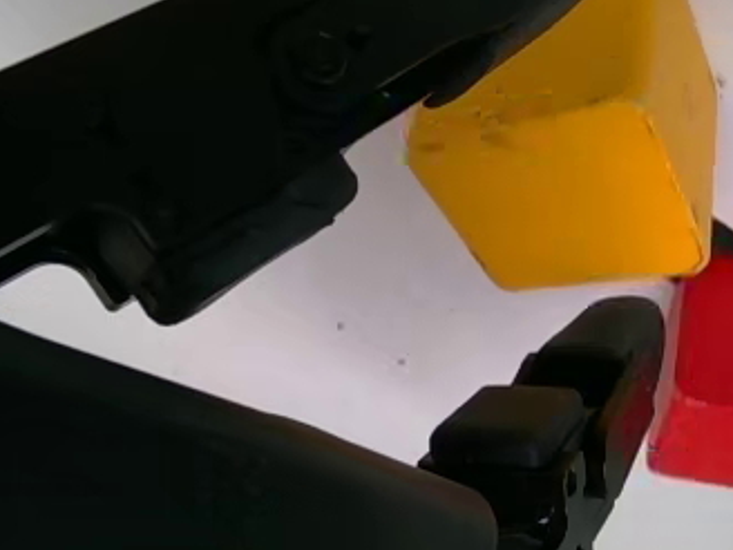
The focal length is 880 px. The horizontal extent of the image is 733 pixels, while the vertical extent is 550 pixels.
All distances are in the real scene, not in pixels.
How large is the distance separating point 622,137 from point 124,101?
3.55 inches

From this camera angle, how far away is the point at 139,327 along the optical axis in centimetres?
38.4

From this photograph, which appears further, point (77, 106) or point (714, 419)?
point (714, 419)

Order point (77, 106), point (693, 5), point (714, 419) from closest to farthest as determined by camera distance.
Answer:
point (77, 106), point (693, 5), point (714, 419)

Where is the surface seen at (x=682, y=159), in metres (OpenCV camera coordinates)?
(0.057, -0.021, 0.154)

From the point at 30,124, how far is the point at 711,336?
0.619 ft

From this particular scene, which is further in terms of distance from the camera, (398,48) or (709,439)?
(709,439)

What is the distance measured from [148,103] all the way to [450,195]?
9.3 centimetres

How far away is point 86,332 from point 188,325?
6.4cm

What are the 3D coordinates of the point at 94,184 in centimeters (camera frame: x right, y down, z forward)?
(-2.4, -0.8, 8.0)

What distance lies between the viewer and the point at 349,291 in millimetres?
316

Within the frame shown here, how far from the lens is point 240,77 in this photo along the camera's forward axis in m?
0.09

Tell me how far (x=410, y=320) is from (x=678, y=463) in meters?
0.11

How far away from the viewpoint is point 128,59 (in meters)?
0.08

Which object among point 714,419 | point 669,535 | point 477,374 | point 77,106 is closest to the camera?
point 77,106

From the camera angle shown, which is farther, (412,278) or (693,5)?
(412,278)

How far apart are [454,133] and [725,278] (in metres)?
0.11

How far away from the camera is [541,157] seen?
154 mm

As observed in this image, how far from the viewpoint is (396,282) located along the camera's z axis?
0.30 meters

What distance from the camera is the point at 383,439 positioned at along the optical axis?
1.355 ft

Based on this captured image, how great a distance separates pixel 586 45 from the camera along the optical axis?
0.15 metres

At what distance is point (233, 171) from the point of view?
0.09 m

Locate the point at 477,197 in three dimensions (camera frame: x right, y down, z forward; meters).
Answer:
(0.021, -0.015, 0.167)
